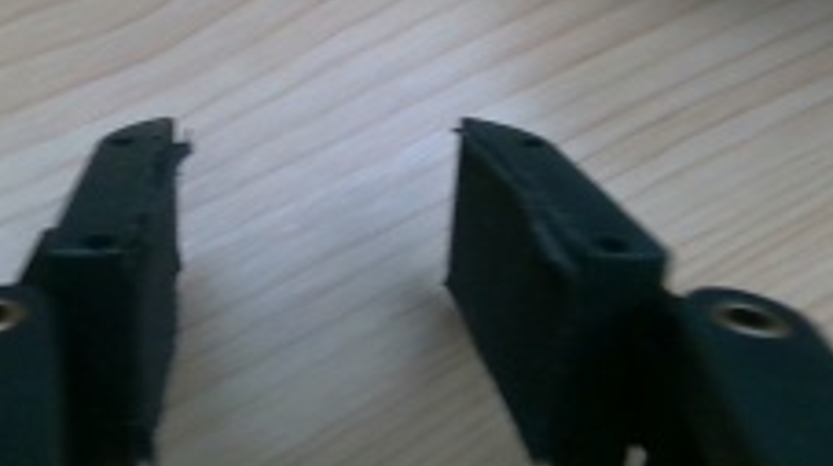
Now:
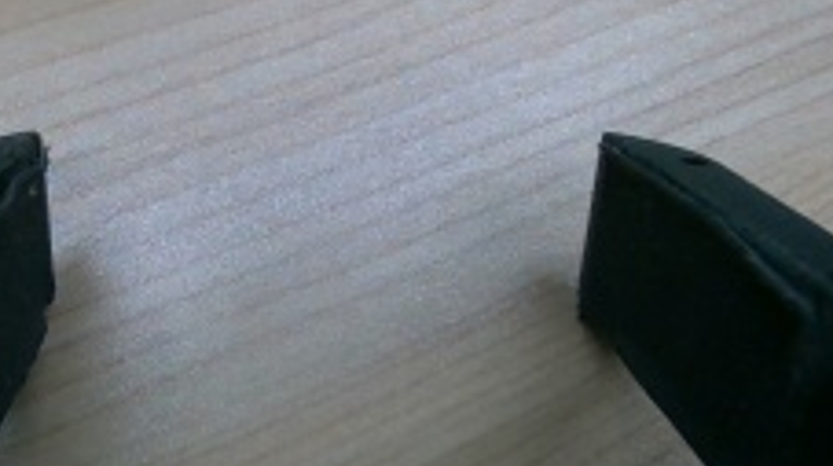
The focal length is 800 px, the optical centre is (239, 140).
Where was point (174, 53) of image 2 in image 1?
[16, 179]
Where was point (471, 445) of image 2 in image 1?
out of view
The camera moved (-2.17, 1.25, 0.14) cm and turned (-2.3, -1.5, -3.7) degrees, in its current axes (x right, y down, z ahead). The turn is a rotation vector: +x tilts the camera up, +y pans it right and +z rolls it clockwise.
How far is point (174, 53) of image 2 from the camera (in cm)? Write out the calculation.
Match in image 1: (16, 179)
Lens distortion: small
Without the rotation = (16, 179) rotated by (2.3, 1.5, 3.7) degrees = (38, 133)
Parallax in x = 38 - 174 = -136 px
Pixels from centre = 38 - 239 = -201 px
Depth = (focal length * move right - pixels from centre * move ahead) / parallax = (800 * (-2.17) - (-201) * 0.14) / (-136) = (-1736 - (-28.14)) / (-136) = -1707.86 / (-136) = 12.6 cm
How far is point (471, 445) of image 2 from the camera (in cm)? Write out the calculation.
Match in image 1: out of view, so can't triangulate
Depth by eye ≈ 9.6 cm
